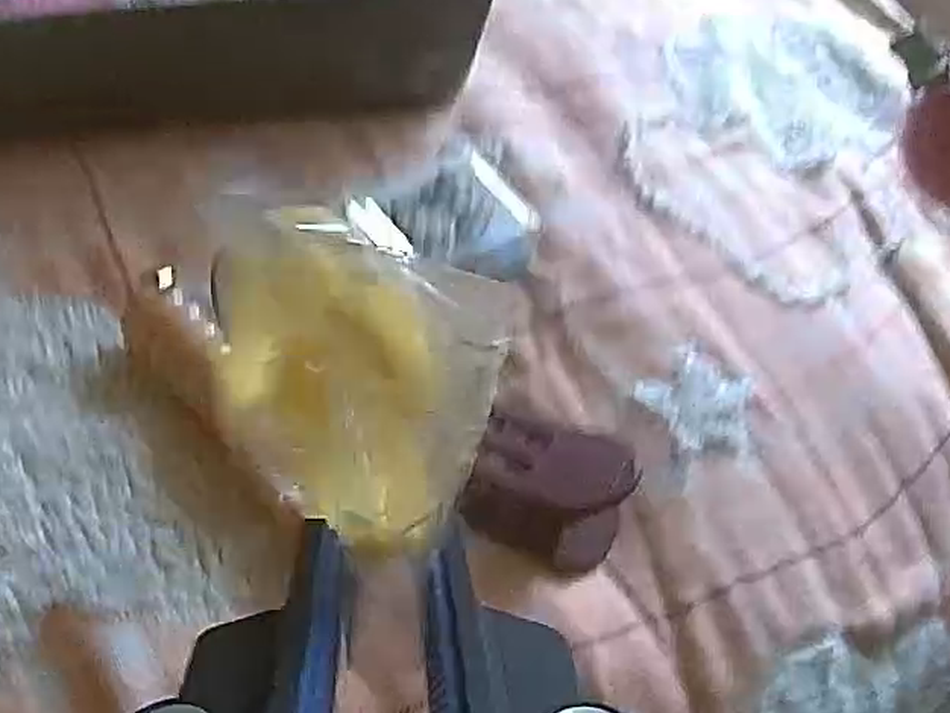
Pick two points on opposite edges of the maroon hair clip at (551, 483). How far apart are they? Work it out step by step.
Real size ~ 3.0 cm
Endpoints: (523, 555), (574, 425)
Size in the image = sqrt((574 - 523)**2 + (555 - 425)**2) = 140 px
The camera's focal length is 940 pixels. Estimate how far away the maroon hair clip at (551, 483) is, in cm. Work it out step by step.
Depth = focal length * real size / size in the image = 940 * 3.0 / 140 = 20.1 cm
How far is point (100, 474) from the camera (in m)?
0.184
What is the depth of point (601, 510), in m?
0.188
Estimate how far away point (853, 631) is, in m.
0.210
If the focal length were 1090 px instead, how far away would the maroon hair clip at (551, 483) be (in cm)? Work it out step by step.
Depth = focal length * real size / size in the image = 1090 * 3.0 / 140 = 23.4 cm
